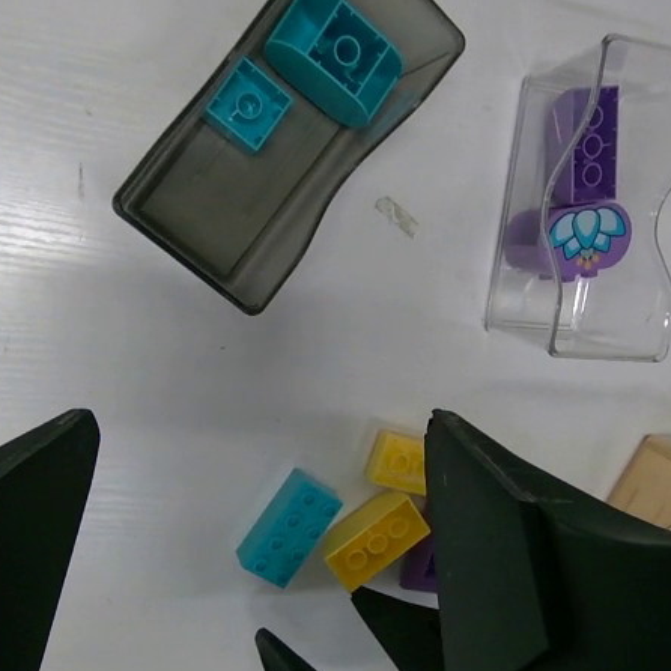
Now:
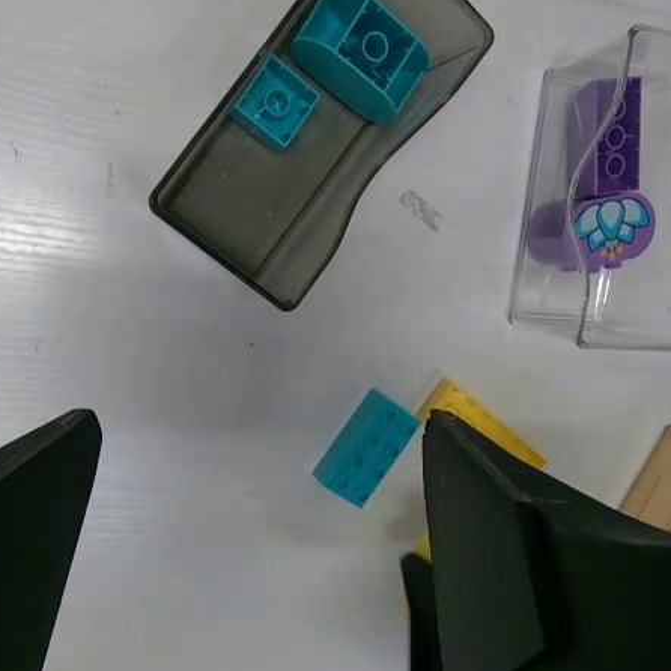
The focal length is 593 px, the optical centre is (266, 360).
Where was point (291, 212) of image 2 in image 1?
[264, 216]
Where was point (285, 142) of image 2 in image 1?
[256, 145]
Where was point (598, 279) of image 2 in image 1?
[575, 287]
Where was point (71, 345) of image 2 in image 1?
[40, 345]
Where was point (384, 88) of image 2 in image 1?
[355, 92]
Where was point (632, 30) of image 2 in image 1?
[606, 39]
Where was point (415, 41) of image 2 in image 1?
[388, 46]
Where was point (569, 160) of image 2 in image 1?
[547, 168]
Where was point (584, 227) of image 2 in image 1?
[559, 236]
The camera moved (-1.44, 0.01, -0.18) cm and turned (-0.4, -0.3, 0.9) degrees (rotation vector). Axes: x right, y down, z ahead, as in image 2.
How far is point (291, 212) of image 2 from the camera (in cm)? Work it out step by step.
Same point in image 1: (264, 216)
Lens distortion: small
Corrected for the turn = (264, 216) rotated by (0.4, 0.3, -0.9) degrees = (265, 212)
Disparity in x = 265 − 291 = -26 px
Pixels from centre = 265 − 266 = -1 px
Depth = (focal length × move right − pixels from centre × move ahead) ÷ disparity = (593 × (-1.44) − (-1) × (-0.18)) ÷ (-26) = (-853.92 − 0.18) ÷ (-26) = -854.1 ÷ (-26) = 32.9 cm
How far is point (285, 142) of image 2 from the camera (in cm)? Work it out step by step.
Same point in image 1: (256, 145)
Lens distortion: small
Corrected for the turn = (256, 145) rotated by (0.4, 0.3, -0.9) degrees = (256, 140)
Disparity in x = 256 − 285 = -29 px
Pixels from centre = 256 − 266 = -10 px
Depth = (focal length × move right − pixels from centre × move ahead) ÷ disparity = (593 × (-1.44) − (-10) × (-0.18)) ÷ (-29) = (-853.92 − 1.8) ÷ (-29) = -855.72 ÷ (-29) = 29.5 cm
